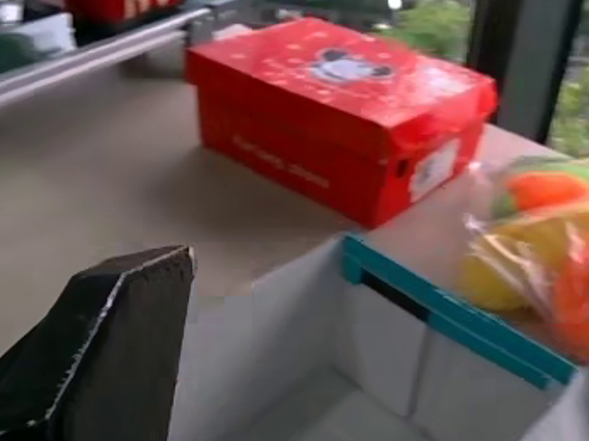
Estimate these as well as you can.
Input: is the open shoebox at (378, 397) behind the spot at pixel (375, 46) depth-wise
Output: Nope
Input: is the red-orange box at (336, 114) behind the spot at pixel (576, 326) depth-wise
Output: Yep
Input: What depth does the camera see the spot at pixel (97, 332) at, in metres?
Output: About 0.069 m
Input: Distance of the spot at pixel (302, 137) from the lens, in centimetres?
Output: About 52.4 cm
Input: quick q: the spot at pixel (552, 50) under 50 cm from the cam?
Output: Nope
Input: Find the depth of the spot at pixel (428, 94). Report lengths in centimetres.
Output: About 50.4 cm
